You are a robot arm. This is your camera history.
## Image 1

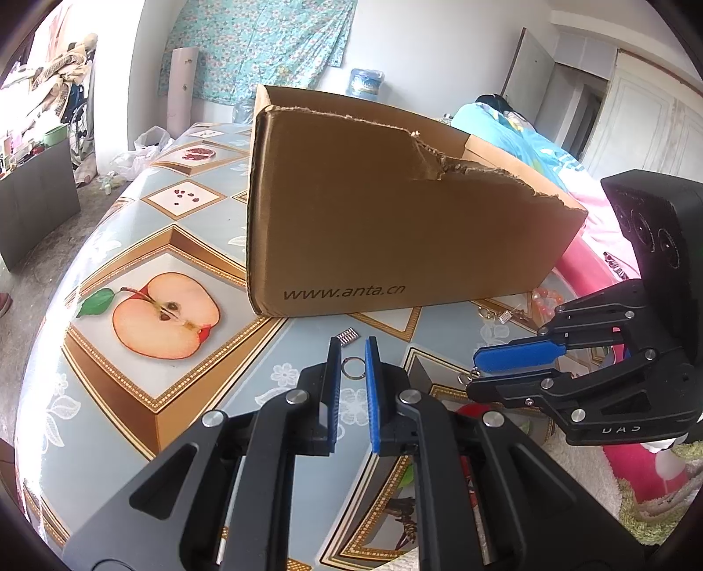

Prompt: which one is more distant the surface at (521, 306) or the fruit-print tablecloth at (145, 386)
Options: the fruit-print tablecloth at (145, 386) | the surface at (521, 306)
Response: the surface at (521, 306)

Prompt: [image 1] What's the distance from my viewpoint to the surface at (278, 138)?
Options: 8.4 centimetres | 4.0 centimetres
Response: 8.4 centimetres

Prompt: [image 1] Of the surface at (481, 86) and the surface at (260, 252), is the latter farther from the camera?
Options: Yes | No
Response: No

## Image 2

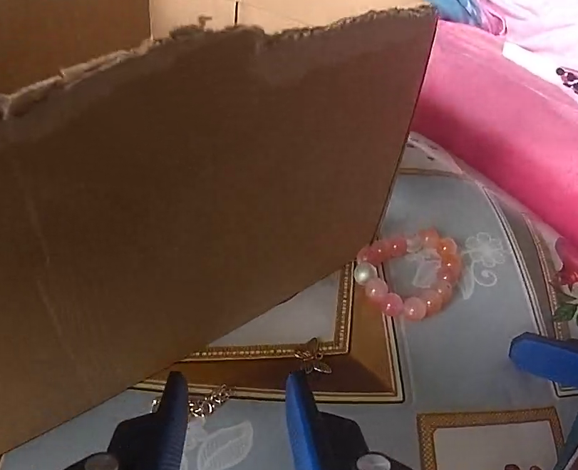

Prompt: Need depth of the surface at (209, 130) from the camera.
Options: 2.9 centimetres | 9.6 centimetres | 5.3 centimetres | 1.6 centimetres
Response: 9.6 centimetres

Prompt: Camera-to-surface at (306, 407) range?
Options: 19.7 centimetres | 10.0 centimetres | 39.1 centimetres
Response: 10.0 centimetres

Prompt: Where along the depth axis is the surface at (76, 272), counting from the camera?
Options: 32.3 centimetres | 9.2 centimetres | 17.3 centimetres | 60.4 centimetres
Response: 9.2 centimetres

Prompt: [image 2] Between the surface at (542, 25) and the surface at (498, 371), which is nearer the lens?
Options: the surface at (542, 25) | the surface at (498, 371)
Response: the surface at (498, 371)

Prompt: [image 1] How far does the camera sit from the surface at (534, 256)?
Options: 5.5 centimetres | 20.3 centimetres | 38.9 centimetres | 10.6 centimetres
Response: 20.3 centimetres

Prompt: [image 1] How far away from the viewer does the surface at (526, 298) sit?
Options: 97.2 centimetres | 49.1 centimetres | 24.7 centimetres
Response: 24.7 centimetres

